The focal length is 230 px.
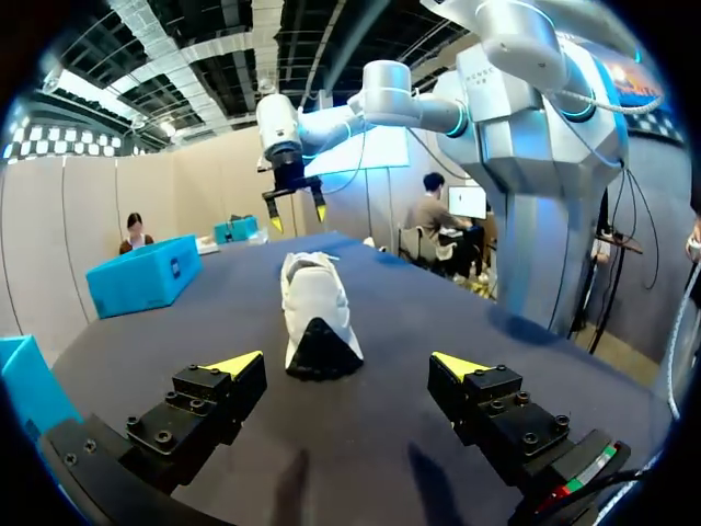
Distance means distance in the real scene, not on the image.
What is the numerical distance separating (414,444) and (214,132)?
20.859 feet

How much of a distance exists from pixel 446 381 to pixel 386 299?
1.138 feet

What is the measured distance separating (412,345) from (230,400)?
260 mm

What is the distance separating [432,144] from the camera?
7.840ft

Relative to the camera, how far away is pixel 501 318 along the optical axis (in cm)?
31.1

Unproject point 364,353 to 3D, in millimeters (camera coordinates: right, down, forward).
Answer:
(20, 108, 281)

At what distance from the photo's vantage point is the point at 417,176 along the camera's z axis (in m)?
2.300

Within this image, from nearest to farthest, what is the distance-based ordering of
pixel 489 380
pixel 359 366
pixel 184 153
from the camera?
pixel 489 380, pixel 359 366, pixel 184 153

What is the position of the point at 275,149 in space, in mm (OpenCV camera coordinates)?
(-167, -272, 462)

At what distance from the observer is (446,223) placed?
2.109m

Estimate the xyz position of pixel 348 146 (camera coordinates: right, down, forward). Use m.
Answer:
(0.002, -1.108, 1.896)

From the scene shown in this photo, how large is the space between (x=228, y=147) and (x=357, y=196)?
1567 mm

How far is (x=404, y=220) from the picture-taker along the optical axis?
231.8 cm

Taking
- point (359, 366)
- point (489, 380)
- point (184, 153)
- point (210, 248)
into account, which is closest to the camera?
point (489, 380)

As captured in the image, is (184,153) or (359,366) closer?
(359,366)

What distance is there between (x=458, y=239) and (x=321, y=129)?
6.321 ft

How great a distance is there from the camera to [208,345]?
30.2 cm

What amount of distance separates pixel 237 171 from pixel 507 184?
249.2cm

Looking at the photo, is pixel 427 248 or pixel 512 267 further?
pixel 427 248

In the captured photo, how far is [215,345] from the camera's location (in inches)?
11.96

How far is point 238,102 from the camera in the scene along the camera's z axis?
407.8 cm

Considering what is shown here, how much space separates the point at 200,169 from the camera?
2086 mm

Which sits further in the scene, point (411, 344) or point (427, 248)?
point (427, 248)
